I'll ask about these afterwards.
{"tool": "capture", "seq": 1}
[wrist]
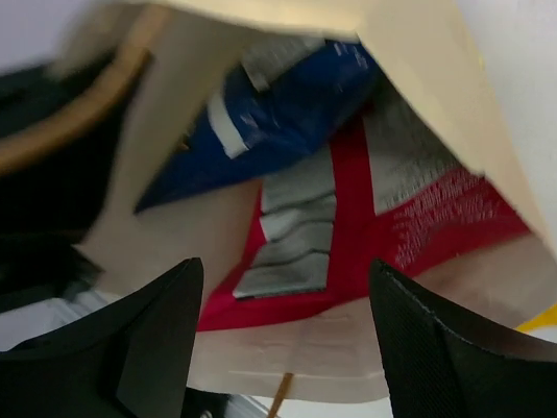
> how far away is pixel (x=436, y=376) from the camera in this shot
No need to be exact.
Approximately 0.08 m.
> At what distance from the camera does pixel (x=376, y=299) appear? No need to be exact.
Approximately 0.14 m.
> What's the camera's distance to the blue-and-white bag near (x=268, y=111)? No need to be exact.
Approximately 0.22 m.
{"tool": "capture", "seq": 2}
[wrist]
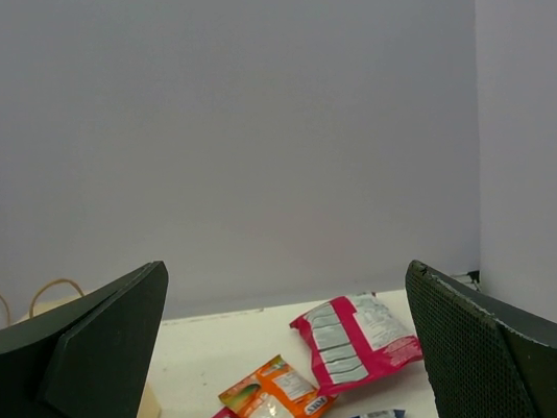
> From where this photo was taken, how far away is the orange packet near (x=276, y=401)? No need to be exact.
Approximately 0.66 m.
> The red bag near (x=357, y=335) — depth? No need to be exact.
Approximately 0.72 m.
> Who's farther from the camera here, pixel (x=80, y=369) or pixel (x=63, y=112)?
Pixel (x=63, y=112).
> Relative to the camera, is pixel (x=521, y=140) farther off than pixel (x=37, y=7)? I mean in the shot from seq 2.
No.
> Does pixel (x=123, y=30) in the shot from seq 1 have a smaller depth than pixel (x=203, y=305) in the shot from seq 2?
Yes.
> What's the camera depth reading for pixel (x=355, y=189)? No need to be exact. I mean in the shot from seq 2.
Approximately 0.86 m.
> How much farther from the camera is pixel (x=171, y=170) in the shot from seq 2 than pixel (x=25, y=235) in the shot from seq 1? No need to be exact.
0.73 m.
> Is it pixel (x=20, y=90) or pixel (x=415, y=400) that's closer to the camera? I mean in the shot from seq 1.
Pixel (x=415, y=400).
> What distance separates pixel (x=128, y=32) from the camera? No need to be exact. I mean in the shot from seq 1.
Approximately 0.16 m.
